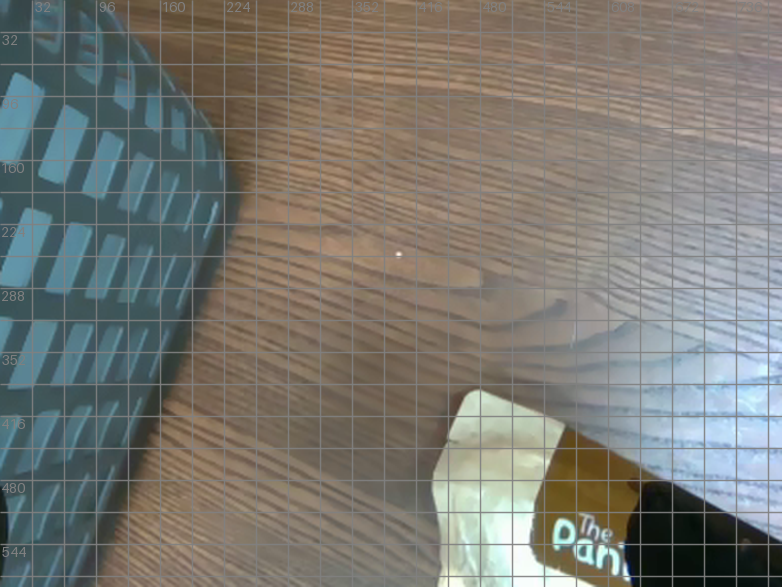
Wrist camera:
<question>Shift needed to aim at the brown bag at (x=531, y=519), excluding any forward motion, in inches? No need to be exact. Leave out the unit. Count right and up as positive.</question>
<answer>+3, -5</answer>
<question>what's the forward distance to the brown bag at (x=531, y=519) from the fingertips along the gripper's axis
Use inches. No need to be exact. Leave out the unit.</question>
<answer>5</answer>
